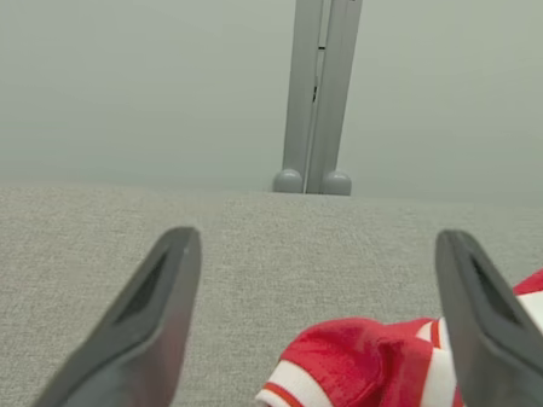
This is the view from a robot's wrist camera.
[request] Distance of the spot at (538,138) from the lens?
(A) 2.475m
(B) 0.804m
(C) 1.701m
(D) 1.170m
[reply] B
[request] Quick one: the spot at (537,359) nearer the lens than the spot at (242,327)?
(A) No
(B) Yes
[reply] B
[request] Can you tell if the spot at (367,11) is closer to the camera than the spot at (362,272)?
(A) No
(B) Yes
[reply] A
[request] how far away is the spot at (32,38) from the camera in this shot
(A) 0.160m
(B) 0.332m
(C) 0.077m
(D) 0.690m
[reply] D
[request] Could you tell me how far apart the spot at (32,38) and the spot at (374,42) really are?
(A) 0.401m
(B) 0.858m
[reply] A
[request] Where along the depth axis is the spot at (374,42), counting from the camera?
(A) 0.104m
(B) 0.379m
(C) 0.724m
(D) 0.198m
[reply] C
